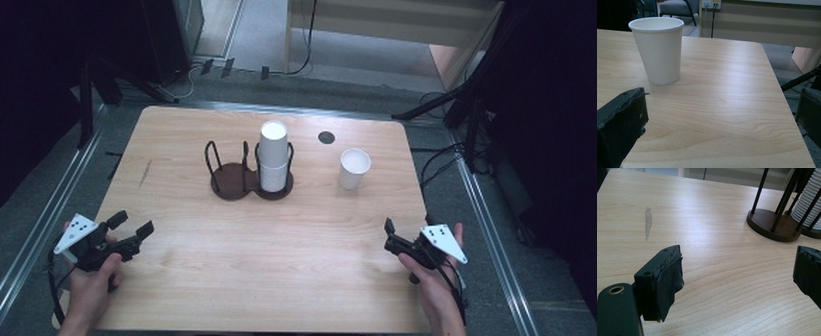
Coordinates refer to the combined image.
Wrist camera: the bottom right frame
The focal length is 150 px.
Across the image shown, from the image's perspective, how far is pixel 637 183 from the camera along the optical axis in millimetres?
334

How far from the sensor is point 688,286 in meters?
0.155

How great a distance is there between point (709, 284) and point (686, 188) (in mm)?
287

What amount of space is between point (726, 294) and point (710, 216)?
16.7cm

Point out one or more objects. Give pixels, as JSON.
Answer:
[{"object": "dark two-ring wire holder", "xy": [775, 220]}]

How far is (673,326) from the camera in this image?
124 millimetres

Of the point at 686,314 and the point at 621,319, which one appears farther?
the point at 686,314

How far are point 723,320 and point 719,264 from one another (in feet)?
0.229

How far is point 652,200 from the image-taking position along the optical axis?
0.944 ft

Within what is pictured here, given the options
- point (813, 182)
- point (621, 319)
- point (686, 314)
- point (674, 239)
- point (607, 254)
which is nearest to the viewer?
point (621, 319)

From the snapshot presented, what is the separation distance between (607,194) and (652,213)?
91 mm

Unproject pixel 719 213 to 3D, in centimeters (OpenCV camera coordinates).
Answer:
(2.0, -7.7, 29.9)

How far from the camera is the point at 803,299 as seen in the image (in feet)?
0.540

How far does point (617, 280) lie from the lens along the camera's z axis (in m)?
0.148

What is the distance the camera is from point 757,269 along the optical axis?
191 mm

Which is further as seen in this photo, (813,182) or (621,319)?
(813,182)

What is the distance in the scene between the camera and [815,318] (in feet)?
0.485

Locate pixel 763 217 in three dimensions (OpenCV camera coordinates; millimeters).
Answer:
(108, -69, 294)
